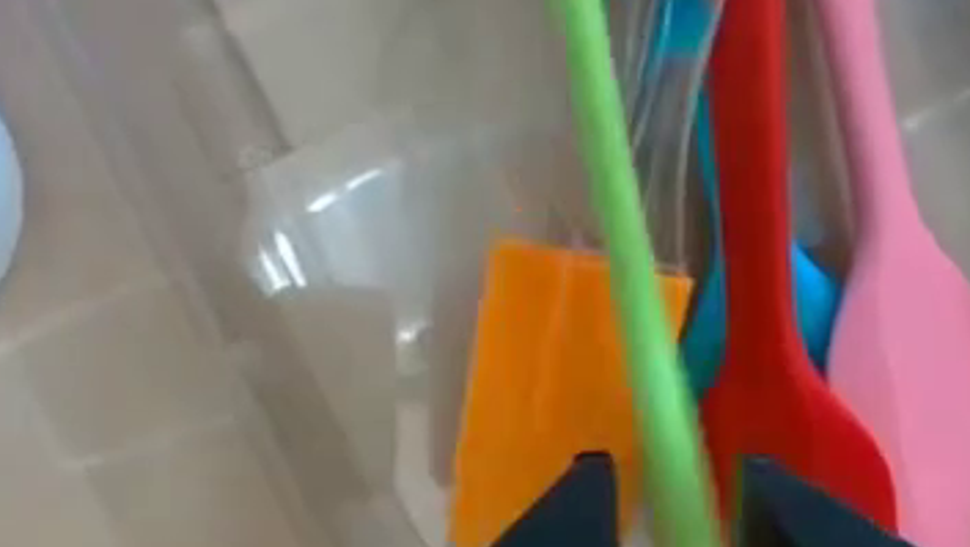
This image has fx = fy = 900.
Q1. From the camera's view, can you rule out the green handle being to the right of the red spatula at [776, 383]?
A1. yes

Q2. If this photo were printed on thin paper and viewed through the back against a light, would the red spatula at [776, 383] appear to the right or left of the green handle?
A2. left

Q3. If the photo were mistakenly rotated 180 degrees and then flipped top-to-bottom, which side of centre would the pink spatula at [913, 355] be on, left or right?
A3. left

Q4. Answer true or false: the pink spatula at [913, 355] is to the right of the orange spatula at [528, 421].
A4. true

